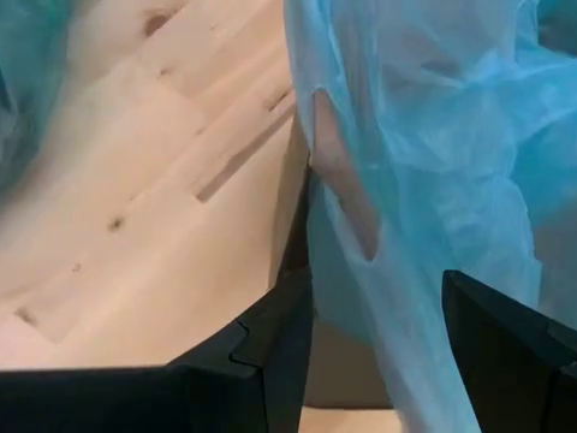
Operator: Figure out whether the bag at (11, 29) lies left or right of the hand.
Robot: left
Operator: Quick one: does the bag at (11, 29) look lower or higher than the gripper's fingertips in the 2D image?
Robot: higher
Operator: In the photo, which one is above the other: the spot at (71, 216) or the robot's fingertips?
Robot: the spot at (71, 216)
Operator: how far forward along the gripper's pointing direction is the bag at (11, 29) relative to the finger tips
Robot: 18.4 centimeters
